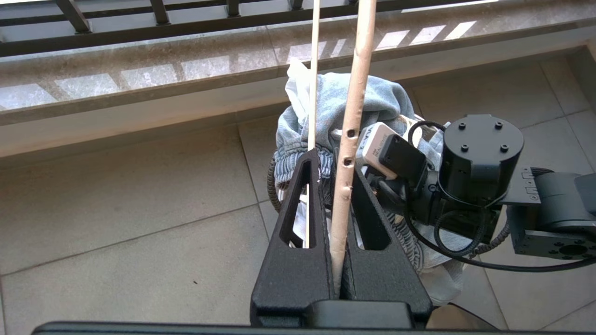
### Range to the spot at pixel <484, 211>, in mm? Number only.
267

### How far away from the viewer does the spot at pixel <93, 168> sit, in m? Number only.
0.775

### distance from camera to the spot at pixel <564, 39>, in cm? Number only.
103.3

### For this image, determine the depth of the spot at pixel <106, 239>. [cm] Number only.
75.0

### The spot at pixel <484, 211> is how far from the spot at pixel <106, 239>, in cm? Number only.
81.5

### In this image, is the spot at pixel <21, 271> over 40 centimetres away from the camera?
yes

